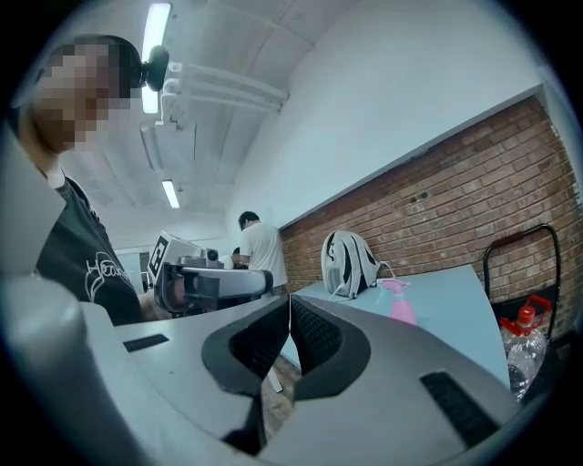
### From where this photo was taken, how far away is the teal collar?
I can't find the teal collar in this picture.

### Locate a backpack with one point.
[351, 264]

